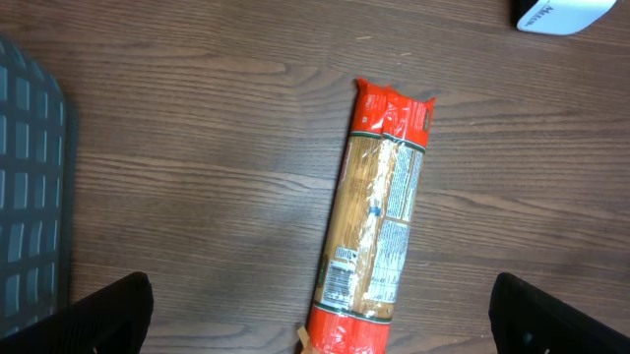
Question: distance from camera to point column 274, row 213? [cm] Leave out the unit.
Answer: 34.4

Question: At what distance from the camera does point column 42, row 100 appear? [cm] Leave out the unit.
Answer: 25.9

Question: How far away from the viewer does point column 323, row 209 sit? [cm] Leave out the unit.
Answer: 35.1

